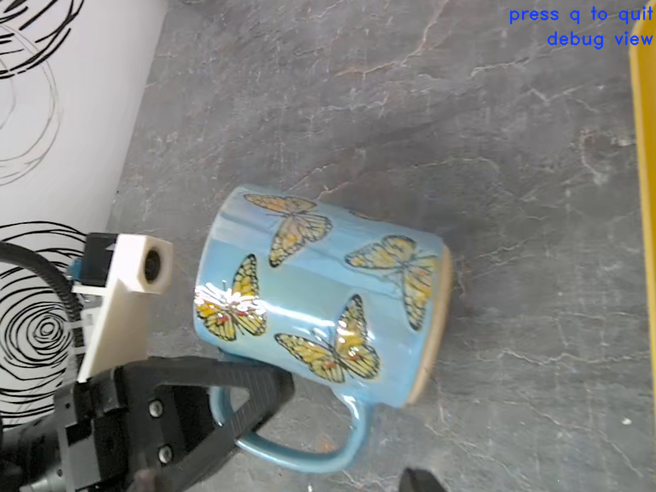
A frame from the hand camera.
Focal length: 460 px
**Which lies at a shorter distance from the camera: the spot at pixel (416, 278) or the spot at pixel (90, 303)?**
the spot at pixel (416, 278)

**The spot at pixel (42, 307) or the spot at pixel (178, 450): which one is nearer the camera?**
the spot at pixel (178, 450)

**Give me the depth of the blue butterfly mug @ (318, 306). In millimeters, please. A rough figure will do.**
~196 millimetres

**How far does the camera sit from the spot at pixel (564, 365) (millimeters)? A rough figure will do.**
~237 millimetres

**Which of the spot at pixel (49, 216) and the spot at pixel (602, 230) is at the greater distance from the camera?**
the spot at pixel (49, 216)

